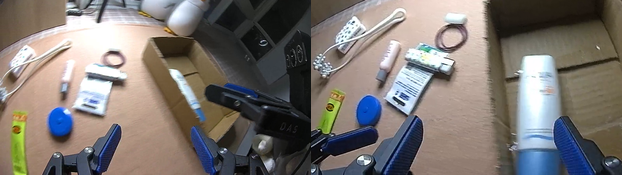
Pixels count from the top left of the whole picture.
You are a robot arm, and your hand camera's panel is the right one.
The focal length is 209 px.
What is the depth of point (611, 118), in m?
0.205
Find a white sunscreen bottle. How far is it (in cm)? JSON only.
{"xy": [537, 109], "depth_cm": 20.3}
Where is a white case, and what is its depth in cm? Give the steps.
Pixel: (455, 19)
Opposite edges: (444, 18), (467, 18)
Span in the image = 467 − 444 = 23 px
Physical span ≈ 3.9 cm
Depth = focal length × physical span ÷ span in the image = 209 × 3.9 ÷ 23 = 35.4 cm
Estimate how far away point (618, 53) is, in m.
0.234
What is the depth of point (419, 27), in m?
0.359
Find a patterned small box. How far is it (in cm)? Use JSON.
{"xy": [350, 34], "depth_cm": 37.3}
